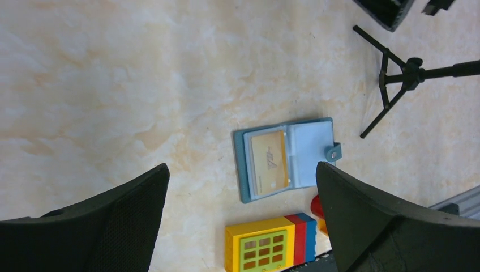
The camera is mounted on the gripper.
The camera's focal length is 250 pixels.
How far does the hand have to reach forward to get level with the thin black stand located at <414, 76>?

23.0cm

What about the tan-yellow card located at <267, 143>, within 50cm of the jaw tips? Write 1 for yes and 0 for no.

1

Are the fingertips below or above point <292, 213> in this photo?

above

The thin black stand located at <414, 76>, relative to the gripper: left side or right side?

right

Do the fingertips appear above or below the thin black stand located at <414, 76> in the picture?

below

